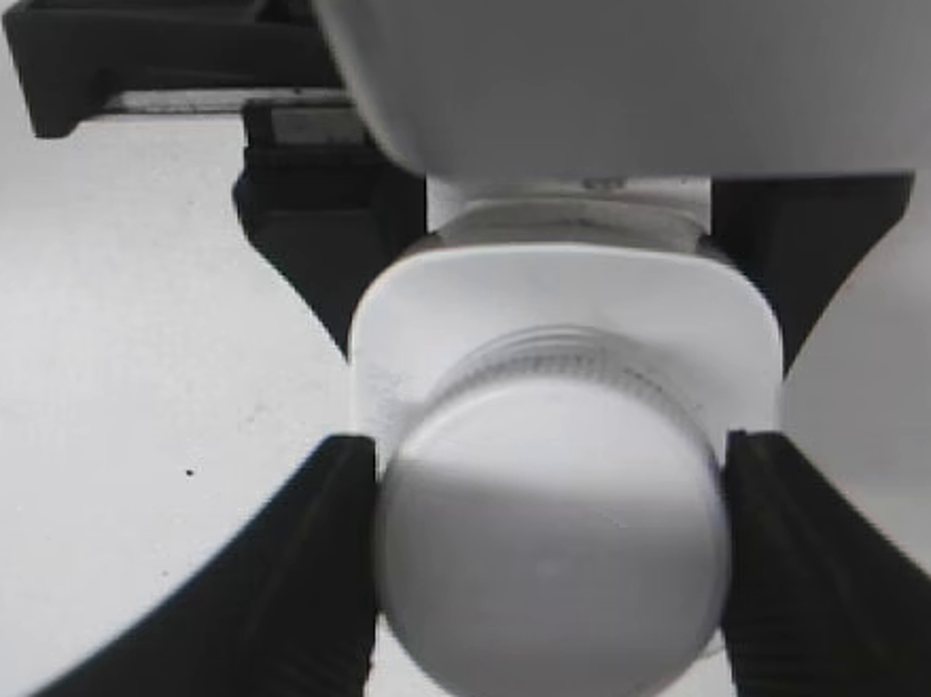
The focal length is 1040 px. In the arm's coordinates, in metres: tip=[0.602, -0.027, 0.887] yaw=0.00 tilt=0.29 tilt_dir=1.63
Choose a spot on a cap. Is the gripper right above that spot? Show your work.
Cap: at (552, 573)
Going straight down, the gripper lands at: (555, 516)
Gap right in the image ≈ 0.000 m
Gap up in the image ≈ 0.001 m
Image right, in the arm's axes = (cos(yaw), sin(yaw)) = (cos(0.00), sin(0.00)) = (1.000, 0.000)
Image up, in the arm's axes = (-sin(yaw), cos(yaw)) = (0.000, 1.000)
Move = gap right × image right + gap up × image up = 0.000 × (1.000, 0.000) + 0.001 × (0.000, 1.000) = (0.000, 0.001) m
New position = tip + move = (0.602, -0.027) + (0.000, 0.001) = (0.602, -0.026) m
Length of the move = √(0.000² + 0.001²) = 0.001 m
Lined up (within 0.02 m)? 0.001 < 0.02, so yes
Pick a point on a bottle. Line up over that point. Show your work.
Bottle: at (560, 306)
Going straight down, the gripper lands at: (555, 516)
Gap right in the image ≈ 0.001 m
Gap up in the image ≈ 0.023 m
Image right, in the arm's axes = (cos(yaw), sin(yaw)) = (cos(0.00), sin(0.00)) = (1.000, 0.000)
Image up, in the arm's axes = (-sin(yaw), cos(yaw)) = (0.000, 1.000)
Move = gap right × image right + gap up × image up = 0.001 × (1.000, 0.000) + 0.023 × (0.000, 1.000) = (0.001, 0.023) m
New position = tip + move = (0.602, -0.027) + (0.001, 0.023) = (0.603, -0.004) m
Length of the move = √(0.001² + 0.023²) = 0.023 m
Lined up to begin with (within 0.02 m)? 0.023 ≥ 0.02, so no
